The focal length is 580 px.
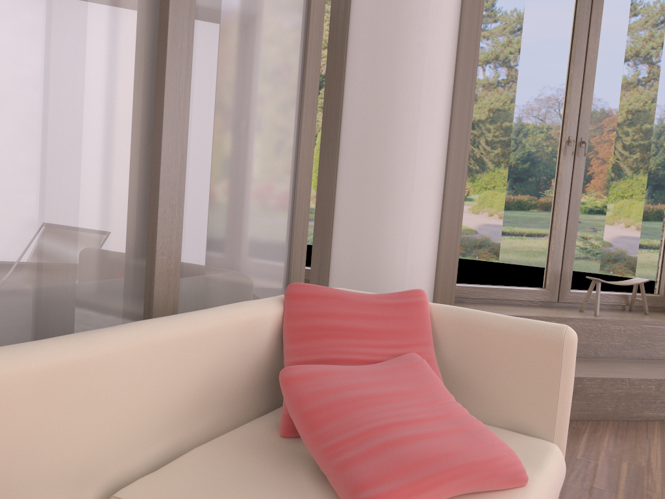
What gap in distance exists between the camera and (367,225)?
11.0ft

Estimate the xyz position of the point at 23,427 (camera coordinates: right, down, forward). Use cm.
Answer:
(-56, 32, 104)

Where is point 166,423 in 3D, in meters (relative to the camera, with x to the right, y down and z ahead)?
(-0.39, 0.41, 1.37)

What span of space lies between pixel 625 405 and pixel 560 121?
5.86 ft

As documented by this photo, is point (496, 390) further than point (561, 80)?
No

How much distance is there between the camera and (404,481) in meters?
1.17

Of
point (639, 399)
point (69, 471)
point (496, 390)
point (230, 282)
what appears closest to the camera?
point (69, 471)

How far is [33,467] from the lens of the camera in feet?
3.51

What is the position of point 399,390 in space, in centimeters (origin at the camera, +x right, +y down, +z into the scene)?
(17, 36, 147)

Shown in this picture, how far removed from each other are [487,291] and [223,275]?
2.30 metres

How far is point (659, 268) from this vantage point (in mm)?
3979

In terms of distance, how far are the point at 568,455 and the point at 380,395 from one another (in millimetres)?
1639

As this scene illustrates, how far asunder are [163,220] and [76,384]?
0.60 meters

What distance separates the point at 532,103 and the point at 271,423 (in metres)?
2.90

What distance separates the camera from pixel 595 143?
3.79 metres

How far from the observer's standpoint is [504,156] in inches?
145

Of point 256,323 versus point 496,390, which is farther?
point 496,390

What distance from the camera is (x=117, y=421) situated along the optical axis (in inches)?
48.5

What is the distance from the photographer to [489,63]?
3598 mm

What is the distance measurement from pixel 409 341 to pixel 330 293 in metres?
0.28

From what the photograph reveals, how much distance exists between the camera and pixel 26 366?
1043 mm

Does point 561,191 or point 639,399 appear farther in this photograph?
point 561,191

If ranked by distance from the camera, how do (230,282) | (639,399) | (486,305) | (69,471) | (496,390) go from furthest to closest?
(486,305) → (639,399) → (230,282) → (496,390) → (69,471)
